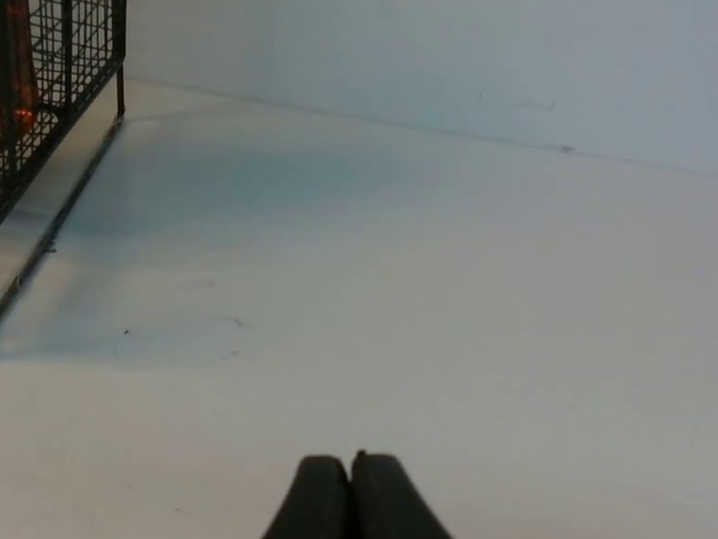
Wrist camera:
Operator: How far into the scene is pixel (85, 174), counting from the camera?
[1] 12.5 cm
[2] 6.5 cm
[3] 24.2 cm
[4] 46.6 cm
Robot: 4
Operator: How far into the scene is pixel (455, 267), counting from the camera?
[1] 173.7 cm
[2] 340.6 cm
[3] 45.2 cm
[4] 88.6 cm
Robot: 3
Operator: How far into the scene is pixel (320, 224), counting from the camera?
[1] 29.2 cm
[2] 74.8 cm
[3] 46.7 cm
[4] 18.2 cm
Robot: 3
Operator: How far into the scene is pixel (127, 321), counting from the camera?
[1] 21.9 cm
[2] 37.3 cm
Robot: 2
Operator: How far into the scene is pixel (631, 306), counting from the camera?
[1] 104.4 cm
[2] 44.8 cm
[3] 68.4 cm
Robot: 2
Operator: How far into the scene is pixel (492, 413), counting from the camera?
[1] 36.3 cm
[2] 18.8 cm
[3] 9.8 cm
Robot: 1
